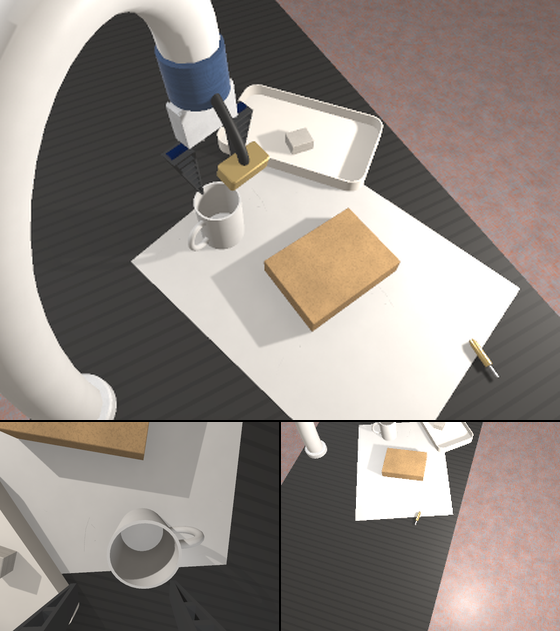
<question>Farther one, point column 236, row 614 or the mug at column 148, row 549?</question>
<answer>point column 236, row 614</answer>
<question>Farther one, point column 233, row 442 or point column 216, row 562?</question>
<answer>point column 216, row 562</answer>
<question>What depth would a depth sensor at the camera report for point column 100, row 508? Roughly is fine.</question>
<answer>about 0.21 metres</answer>
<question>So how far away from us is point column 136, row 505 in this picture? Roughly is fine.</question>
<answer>about 0.21 metres</answer>
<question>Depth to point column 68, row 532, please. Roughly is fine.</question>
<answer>about 0.22 metres</answer>
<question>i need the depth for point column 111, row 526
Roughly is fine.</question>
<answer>about 0.22 metres</answer>
